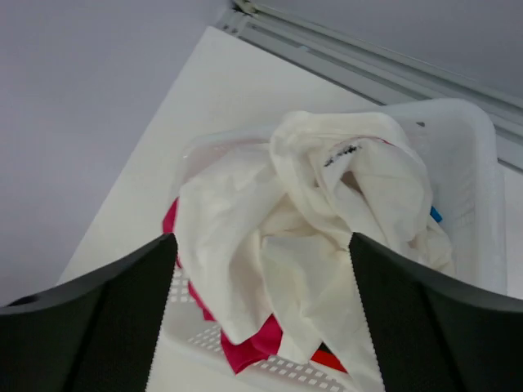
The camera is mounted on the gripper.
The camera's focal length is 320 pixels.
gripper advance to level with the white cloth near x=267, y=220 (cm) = 9
